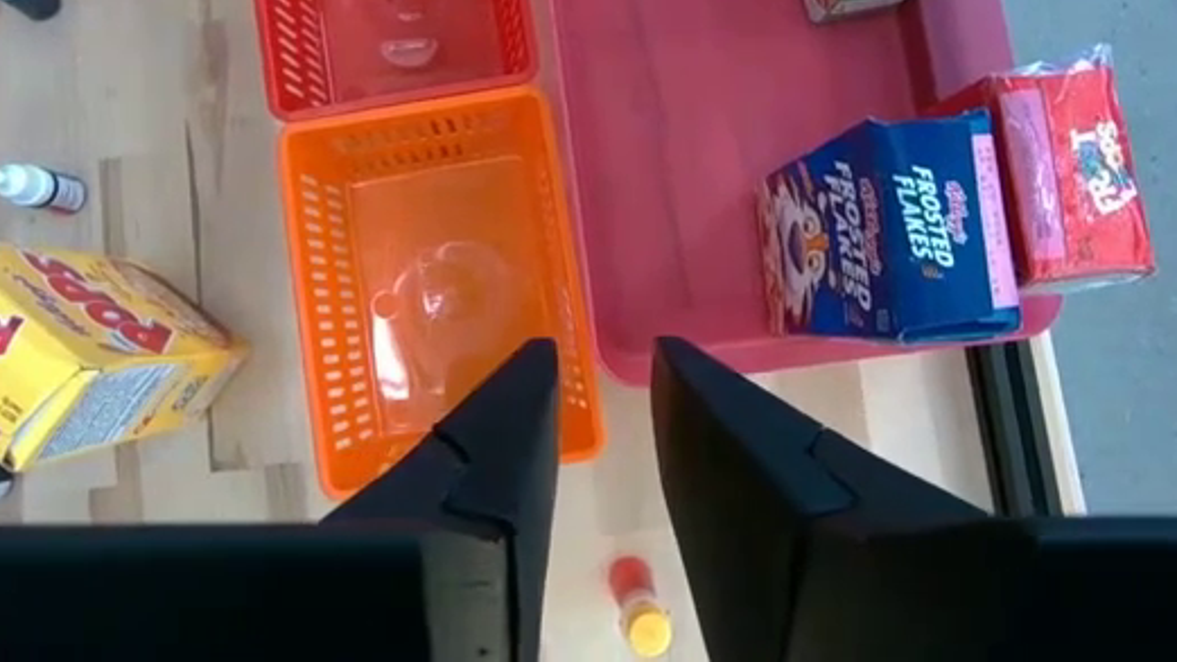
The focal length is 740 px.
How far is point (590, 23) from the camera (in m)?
0.366
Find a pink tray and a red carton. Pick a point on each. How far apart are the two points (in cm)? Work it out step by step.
Pink tray: pixel (701, 118), depth ≈ 36.0 cm
Red carton: pixel (1071, 166), depth ≈ 22.7 cm
Offset in the image plane ≈ 9.7 cm
Depth offset = 36.0 - 22.7 = 13.3 cm
Straight-line distance = √(offset in the image plane² + depth offset²) = √(9.7² + 13.3²) = 16.5 cm
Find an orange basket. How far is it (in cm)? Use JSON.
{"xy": [423, 279], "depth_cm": 34.9}
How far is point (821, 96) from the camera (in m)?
0.361
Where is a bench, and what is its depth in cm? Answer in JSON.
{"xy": [100, 98], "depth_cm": 36.0}
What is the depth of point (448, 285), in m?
0.349
